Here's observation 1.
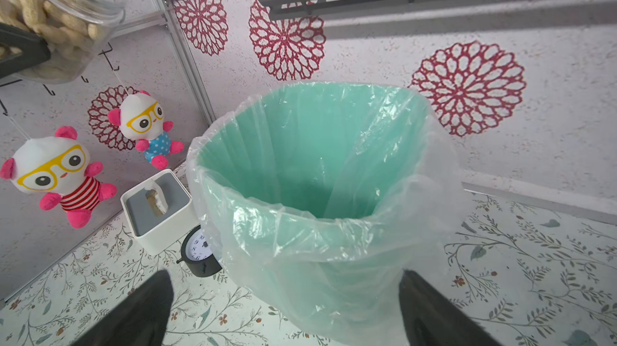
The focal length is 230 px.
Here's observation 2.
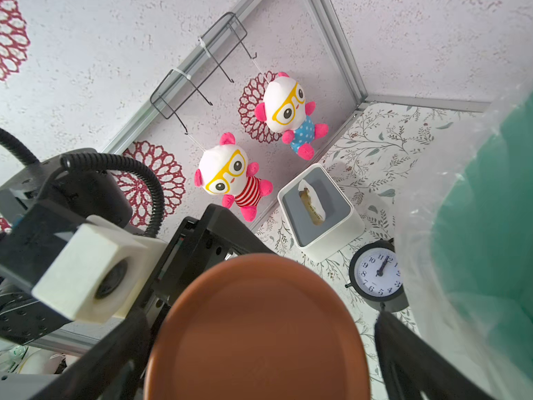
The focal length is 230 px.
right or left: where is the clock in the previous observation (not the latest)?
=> left
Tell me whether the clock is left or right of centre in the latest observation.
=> right
